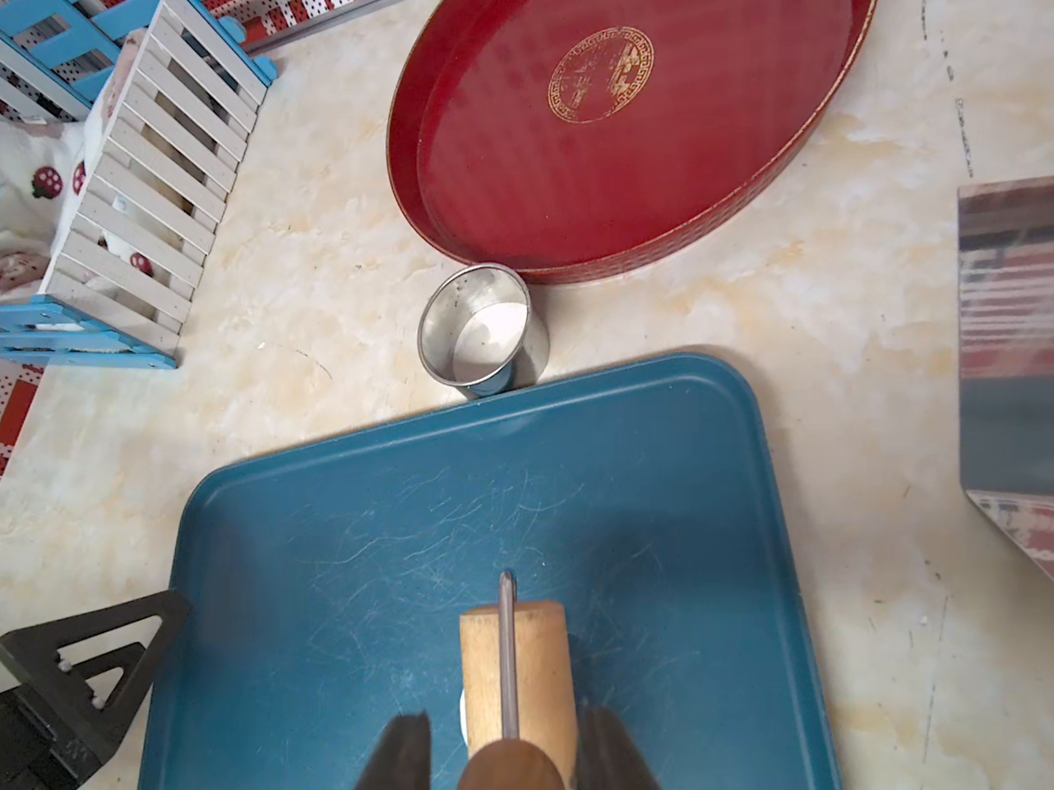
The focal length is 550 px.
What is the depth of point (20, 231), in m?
0.557
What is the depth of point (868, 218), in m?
0.269
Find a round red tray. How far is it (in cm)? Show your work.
Pixel: (616, 92)
Edge pixels: (390, 120), (816, 120)
Span in the image = 816 - 390 = 426 px
Actual span ≈ 28.4 cm
Distance = focal length * actual span / span in the image = 550 * 28.4 / 426 = 36.7 cm
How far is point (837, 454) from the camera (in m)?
0.245
